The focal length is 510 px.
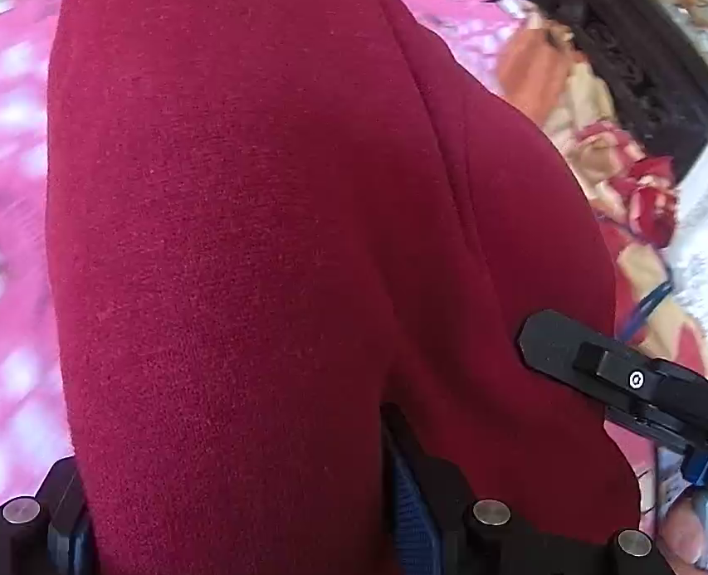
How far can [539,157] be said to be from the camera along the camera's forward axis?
0.533ft

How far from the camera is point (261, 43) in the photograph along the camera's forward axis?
0.095 metres

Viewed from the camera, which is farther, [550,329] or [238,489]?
[550,329]

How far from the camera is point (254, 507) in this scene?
7.5cm

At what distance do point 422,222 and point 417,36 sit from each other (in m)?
0.065

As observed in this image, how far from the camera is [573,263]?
0.509ft

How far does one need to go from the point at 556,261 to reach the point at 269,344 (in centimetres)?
10.7

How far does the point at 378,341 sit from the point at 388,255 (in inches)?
0.78

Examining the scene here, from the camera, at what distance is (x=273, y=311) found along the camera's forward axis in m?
0.082

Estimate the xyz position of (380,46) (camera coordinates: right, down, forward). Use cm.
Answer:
(0.9, -6.1, 12.1)

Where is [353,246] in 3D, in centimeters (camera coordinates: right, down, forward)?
(0.0, -0.8, 9.8)

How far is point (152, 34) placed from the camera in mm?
86

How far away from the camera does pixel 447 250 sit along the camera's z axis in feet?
0.401

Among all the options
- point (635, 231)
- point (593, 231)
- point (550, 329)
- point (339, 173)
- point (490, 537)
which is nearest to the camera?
point (490, 537)

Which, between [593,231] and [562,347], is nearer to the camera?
[562,347]

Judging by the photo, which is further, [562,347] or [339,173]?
[562,347]

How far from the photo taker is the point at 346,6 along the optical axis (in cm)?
11.7

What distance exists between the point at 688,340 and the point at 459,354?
0.478m

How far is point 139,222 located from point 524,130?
0.446ft

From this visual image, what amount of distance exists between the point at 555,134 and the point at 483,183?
0.500 m

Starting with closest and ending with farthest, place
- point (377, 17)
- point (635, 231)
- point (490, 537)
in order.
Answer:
point (490, 537) < point (377, 17) < point (635, 231)

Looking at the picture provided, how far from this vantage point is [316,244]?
91 millimetres

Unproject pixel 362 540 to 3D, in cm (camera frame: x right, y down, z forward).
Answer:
(0.3, 4.6, 8.6)
